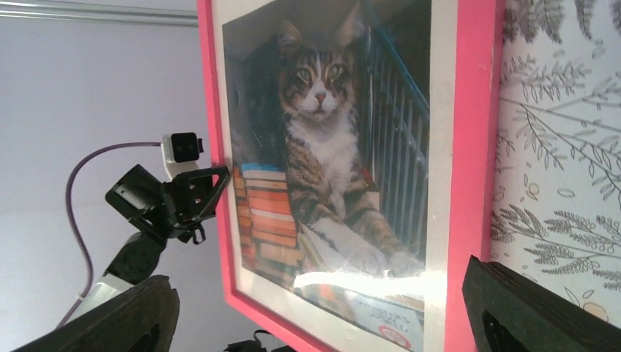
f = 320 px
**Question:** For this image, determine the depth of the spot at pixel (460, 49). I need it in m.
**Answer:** About 0.192 m from the camera.

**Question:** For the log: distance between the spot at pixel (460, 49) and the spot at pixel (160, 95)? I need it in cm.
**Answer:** Roughly 77.2 cm in a straight line.

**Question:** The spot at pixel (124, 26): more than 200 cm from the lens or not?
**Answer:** No

